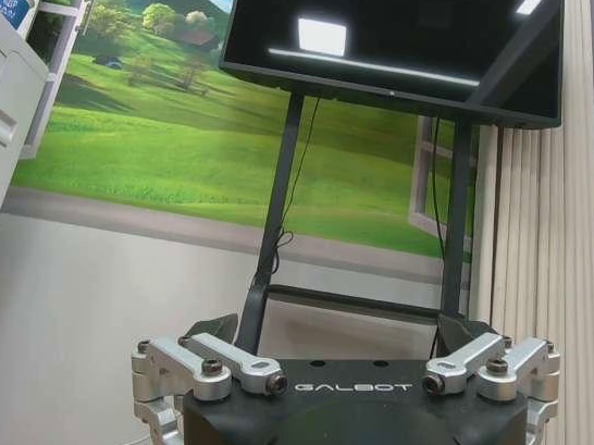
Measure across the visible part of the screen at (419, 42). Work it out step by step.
Real size ≈ 93.7 cm
Edges: (225, 40), (561, 44)
Size in the image = √((561 − 225)² + (44 − 40)²) = 336 px
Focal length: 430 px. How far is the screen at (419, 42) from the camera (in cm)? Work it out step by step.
Distance from the camera = focal length × real size / size in the image = 430 × 93.7 / 336 = 119.9 cm
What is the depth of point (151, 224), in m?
1.239
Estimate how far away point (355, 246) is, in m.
1.280
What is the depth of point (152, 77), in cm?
133.9
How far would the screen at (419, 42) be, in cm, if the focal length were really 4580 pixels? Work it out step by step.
Distance from the camera = focal length × real size / size in the image = 4580 × 93.7 / 336 = 1277.2 cm
